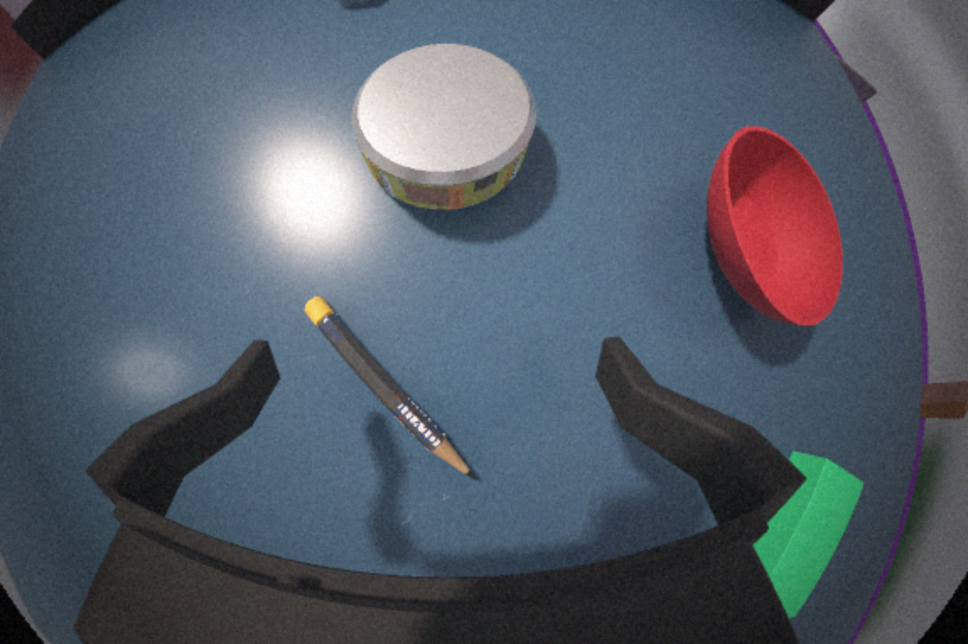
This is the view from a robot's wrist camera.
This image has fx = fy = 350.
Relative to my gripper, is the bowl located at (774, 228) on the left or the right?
Right.
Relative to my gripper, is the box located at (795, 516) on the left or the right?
Right.
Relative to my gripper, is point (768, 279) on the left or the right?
Right.
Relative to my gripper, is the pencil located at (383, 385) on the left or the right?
Left.
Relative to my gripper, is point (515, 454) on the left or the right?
Right.
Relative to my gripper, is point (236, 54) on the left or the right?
Left.
